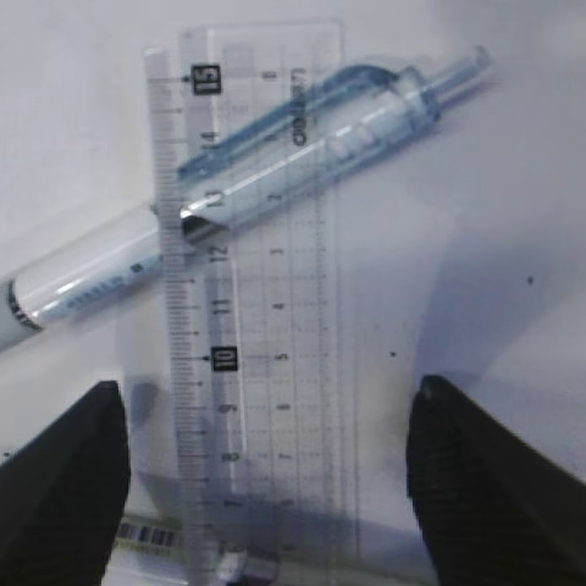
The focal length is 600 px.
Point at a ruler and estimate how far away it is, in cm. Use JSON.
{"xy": [263, 408], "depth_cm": 12.5}
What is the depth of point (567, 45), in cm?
10.8
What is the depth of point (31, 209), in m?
0.118
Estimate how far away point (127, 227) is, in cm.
11.1
